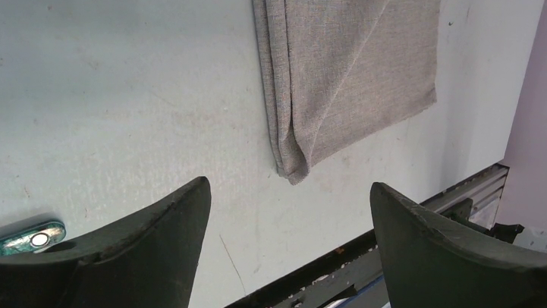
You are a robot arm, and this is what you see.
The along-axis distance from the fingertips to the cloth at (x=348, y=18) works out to 7.1 in.
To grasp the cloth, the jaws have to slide right.
